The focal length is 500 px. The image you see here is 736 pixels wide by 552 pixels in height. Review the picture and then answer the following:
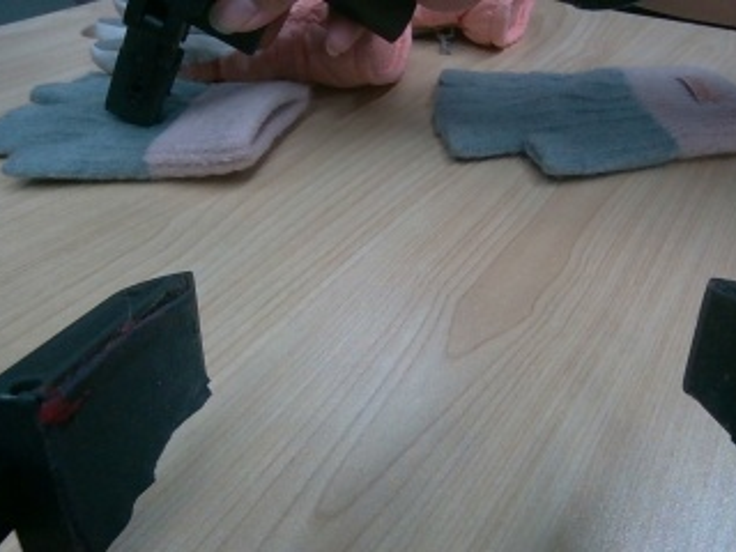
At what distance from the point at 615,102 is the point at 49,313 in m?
0.265

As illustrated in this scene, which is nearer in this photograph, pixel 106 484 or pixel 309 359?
pixel 106 484

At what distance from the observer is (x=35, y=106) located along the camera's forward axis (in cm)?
28.0

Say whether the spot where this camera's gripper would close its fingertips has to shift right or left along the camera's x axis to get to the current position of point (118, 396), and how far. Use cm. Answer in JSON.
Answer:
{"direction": "left", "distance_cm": 5.0}

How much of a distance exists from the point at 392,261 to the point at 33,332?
12.3 cm

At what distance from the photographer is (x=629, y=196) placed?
0.207 m

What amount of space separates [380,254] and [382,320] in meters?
0.034

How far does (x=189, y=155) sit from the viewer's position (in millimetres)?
228

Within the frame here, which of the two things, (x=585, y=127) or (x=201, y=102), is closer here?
(x=585, y=127)

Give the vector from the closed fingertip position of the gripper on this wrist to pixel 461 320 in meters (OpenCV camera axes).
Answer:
(0.014, 0.007, 0.050)

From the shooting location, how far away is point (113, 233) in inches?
8.18

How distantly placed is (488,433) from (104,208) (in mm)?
186

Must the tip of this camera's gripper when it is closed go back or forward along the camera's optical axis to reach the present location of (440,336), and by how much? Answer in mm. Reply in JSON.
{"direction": "forward", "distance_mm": 46}

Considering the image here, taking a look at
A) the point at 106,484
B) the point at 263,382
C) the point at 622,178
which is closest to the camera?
the point at 106,484

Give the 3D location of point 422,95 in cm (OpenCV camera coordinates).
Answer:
(3.2, -10.5, 28.9)

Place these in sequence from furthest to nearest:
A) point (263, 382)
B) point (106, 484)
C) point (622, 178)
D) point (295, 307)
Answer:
point (622, 178) → point (295, 307) → point (263, 382) → point (106, 484)

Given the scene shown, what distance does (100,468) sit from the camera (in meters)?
0.066

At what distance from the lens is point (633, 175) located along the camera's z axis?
0.219 meters

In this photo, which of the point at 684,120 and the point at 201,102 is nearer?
the point at 684,120

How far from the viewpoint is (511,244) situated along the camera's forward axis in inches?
7.46

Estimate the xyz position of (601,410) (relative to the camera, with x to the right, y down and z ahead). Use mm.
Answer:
(65, 38, 136)

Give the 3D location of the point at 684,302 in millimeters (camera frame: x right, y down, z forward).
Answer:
(107, 9, 163)

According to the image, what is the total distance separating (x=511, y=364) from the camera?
14.9cm

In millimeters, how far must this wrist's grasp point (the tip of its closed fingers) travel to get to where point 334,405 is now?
49

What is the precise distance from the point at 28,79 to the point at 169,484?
0.323 meters

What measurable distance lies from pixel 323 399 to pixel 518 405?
0.056 metres

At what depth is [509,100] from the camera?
25.9cm
